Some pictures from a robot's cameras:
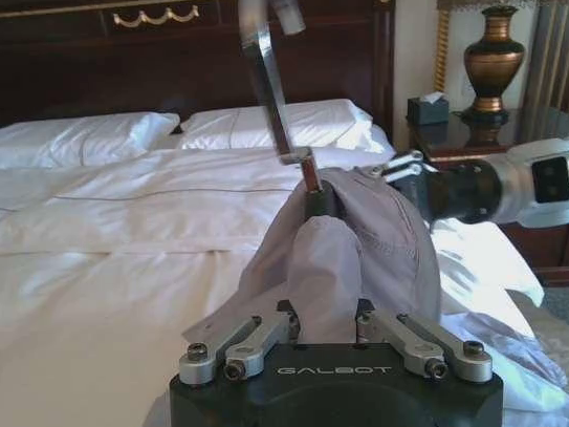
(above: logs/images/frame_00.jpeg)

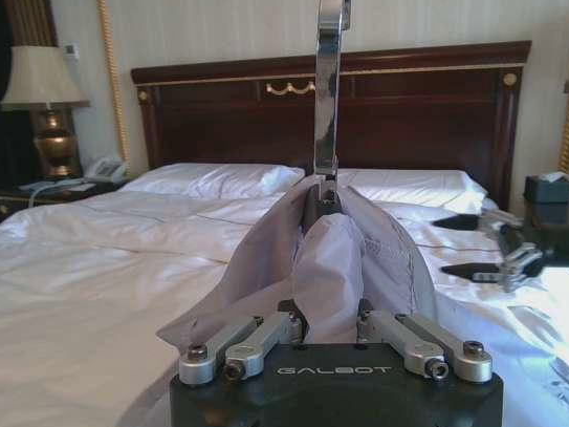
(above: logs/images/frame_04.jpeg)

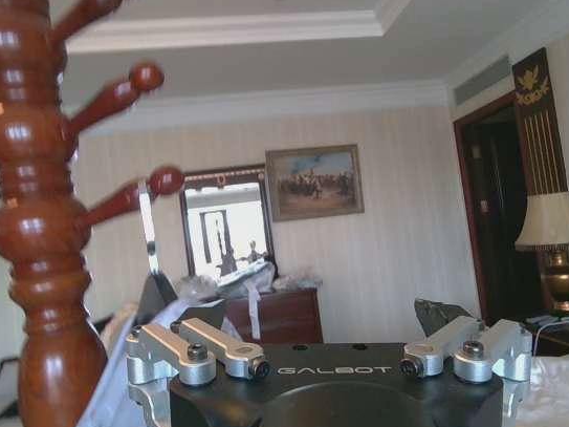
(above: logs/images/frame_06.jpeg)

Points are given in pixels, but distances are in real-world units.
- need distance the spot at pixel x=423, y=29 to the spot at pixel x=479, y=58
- 0.83 m
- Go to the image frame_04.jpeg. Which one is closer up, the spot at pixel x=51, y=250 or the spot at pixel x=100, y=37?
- the spot at pixel x=51, y=250
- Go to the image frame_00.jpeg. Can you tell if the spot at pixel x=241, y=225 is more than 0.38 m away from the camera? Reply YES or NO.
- YES
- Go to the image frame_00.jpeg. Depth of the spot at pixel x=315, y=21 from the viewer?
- 1.65 m
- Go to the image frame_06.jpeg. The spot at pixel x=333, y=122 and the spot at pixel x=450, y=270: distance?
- 1.71 m
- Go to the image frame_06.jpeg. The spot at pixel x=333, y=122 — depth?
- 3.67 m
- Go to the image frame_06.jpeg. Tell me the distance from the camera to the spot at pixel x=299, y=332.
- 3.02 m
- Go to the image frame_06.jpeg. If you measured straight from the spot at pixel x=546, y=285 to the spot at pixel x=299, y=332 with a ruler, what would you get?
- 1.66 m
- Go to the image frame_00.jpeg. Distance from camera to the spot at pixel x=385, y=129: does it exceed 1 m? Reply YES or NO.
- YES
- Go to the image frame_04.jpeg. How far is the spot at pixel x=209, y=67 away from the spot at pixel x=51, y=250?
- 1.23 m
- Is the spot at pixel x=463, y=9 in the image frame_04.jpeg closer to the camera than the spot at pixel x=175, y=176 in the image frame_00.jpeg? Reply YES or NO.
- NO
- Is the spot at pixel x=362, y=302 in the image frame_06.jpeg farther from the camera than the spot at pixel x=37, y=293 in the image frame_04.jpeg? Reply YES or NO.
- YES
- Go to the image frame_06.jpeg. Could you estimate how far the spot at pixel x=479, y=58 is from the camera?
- 3.26 m
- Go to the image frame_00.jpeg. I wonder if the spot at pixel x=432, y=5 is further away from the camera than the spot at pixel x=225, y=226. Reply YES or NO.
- YES
